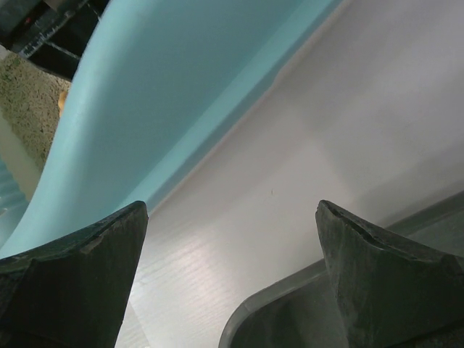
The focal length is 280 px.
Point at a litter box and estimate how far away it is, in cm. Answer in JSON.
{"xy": [172, 70], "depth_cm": 13.3}
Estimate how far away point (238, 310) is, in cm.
18.9
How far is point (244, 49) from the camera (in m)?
0.15
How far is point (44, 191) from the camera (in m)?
0.15
